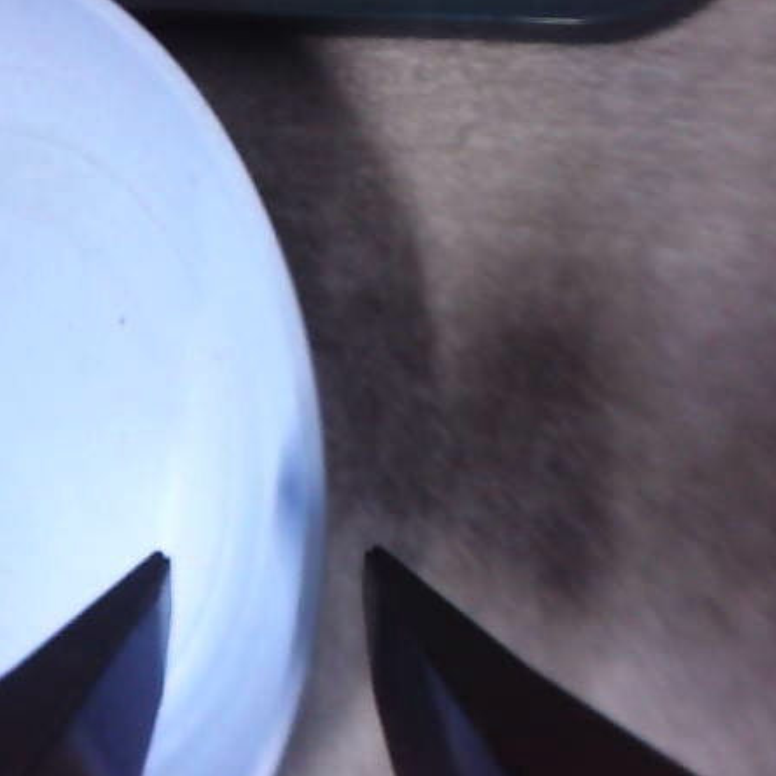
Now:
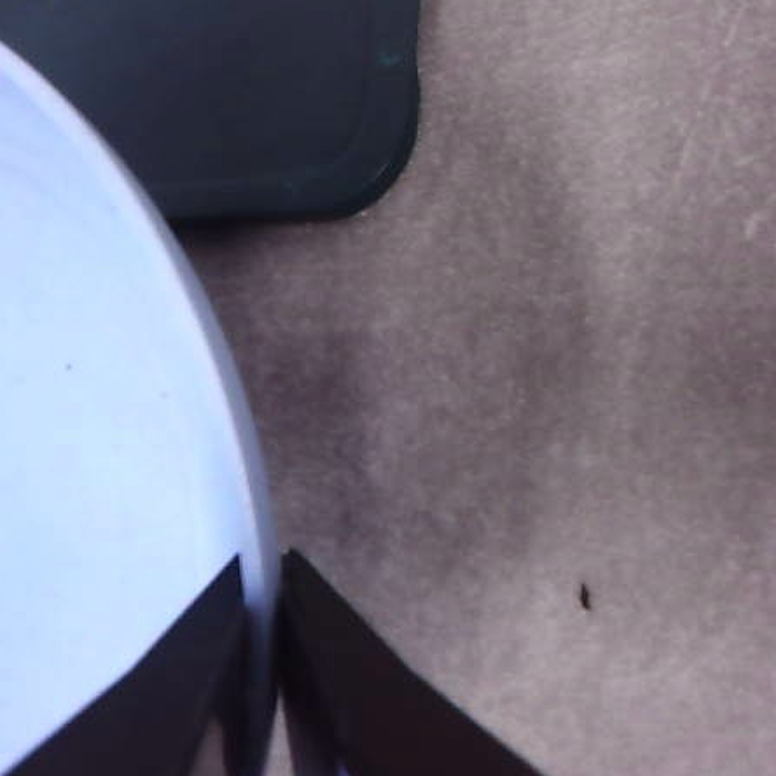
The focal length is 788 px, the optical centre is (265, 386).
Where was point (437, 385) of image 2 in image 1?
[767, 377]
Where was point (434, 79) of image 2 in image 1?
out of view
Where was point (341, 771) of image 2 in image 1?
on the gripper
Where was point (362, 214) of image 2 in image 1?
[666, 36]
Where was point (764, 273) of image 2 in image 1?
out of view
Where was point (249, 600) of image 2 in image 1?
on the gripper
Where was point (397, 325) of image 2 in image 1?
[704, 258]
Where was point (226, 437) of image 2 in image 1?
moved
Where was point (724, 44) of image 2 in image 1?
out of view
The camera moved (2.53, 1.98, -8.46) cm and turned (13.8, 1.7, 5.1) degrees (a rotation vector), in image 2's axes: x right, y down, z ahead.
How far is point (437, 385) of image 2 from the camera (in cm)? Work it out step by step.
Match in image 1: (767, 377)
Lens distortion: small
With the camera's turn undone = (767, 377) rotated by (-13.8, -1.7, -5.1) degrees = (750, 524)
Disparity in x = 750 - 437 = 313 px
Pixels from centre = 750 - 265 = 485 px
Depth = (focal length × move right - pixels from centre × move ahead) / disparity = (788 × 2.53 - 485 × (-8.46)) / 313 = (1993.64 - (-4103.1)) / 313 = 6096.74 / 313 = 19.5 cm
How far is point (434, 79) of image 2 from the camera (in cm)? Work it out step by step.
Match in image 1: out of view, so can't triangulate
Depth by eye ≈ 20.7 cm
